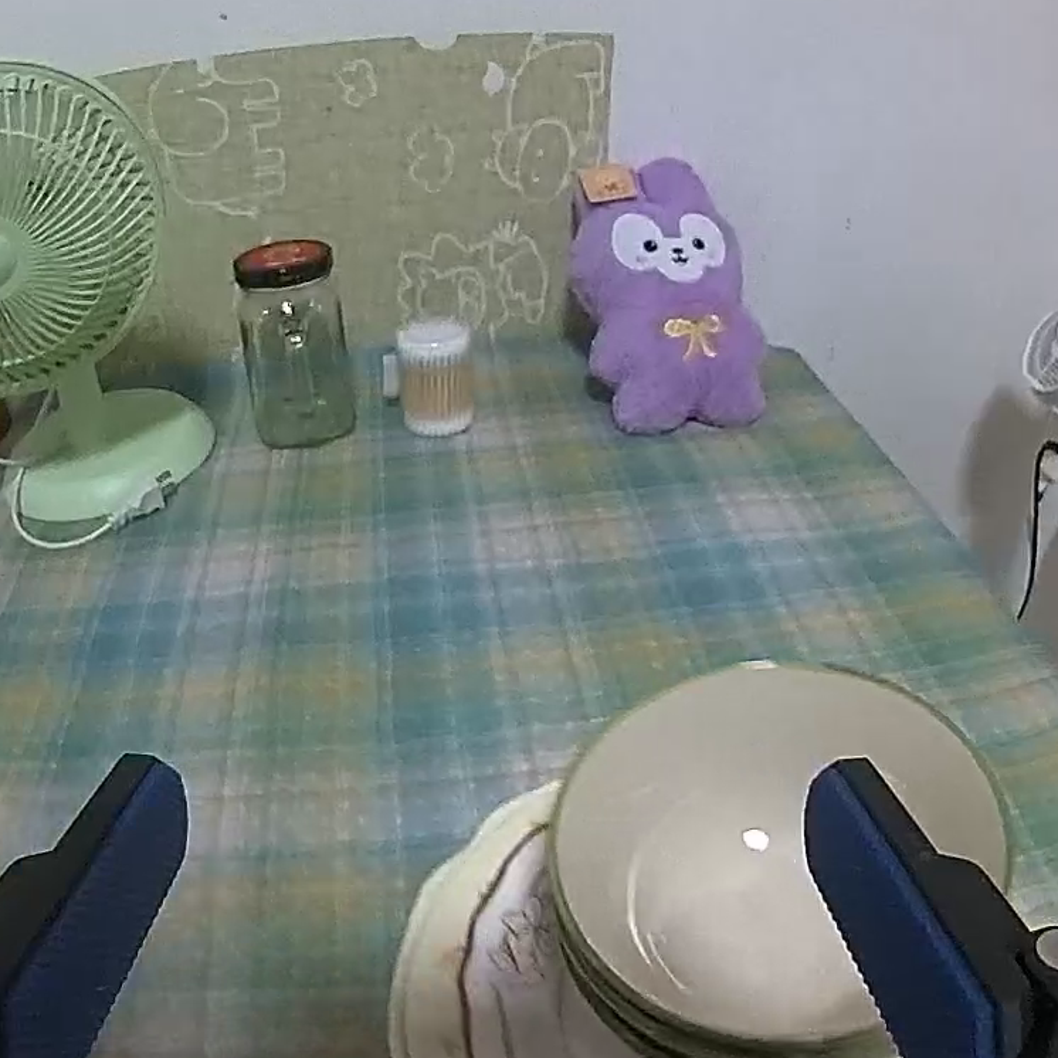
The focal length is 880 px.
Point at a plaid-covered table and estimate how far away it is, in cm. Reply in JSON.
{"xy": [430, 610], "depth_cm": 48.6}
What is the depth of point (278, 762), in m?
0.40
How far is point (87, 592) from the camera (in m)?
0.50
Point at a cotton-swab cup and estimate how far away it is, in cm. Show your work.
Pixel: (437, 379)
Endpoints: (426, 321), (430, 437)
Size in the image = sqrt((430 - 426)^2 + (437 - 321)^2) = 116 px
True size: about 8.5 cm
Depth = focal length * true size / size in the image = 880 * 8.5 / 116 = 64.5 cm
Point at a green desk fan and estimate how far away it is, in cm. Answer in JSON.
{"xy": [4, 270], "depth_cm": 42.1}
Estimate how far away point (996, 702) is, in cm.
40.5
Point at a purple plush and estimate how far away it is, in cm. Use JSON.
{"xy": [678, 312], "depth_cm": 61.2}
